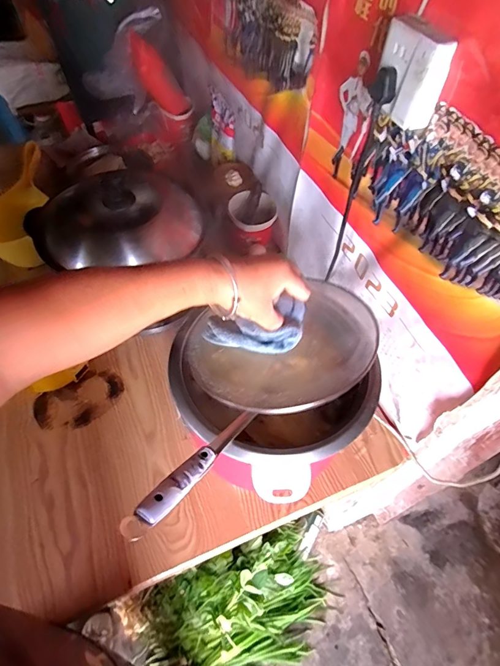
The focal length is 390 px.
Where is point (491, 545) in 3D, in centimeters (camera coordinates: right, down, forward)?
(77.5, 68.5, 126.9)

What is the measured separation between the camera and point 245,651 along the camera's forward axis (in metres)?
1.067

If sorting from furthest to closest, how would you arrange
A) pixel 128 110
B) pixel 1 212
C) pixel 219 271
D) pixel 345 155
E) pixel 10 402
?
1. pixel 128 110
2. pixel 1 212
3. pixel 10 402
4. pixel 345 155
5. pixel 219 271

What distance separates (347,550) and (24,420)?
1042 millimetres

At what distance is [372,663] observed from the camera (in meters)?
1.092

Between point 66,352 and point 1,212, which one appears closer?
point 66,352

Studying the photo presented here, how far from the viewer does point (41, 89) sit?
1.476 m

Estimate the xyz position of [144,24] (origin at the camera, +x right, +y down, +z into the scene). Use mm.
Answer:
(-280, -818, 1045)

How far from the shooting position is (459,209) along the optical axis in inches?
17.92

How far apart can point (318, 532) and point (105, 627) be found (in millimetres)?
653

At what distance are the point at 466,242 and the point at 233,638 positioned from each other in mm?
1163

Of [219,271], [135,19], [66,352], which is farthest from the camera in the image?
[135,19]

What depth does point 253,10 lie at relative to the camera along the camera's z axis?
2.515ft

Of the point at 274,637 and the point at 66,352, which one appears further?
the point at 274,637

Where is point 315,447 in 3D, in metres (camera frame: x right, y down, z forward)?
(0.077, 0.135, 0.465)

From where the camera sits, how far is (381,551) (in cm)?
124.9

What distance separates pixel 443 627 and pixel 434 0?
1423 mm

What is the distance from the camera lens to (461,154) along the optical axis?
43.5 centimetres

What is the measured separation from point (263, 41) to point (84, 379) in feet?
2.397

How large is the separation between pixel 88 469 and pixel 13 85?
4.948 feet

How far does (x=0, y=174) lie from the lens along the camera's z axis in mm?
978

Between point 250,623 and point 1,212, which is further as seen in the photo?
point 250,623

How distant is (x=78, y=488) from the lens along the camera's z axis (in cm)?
63.9
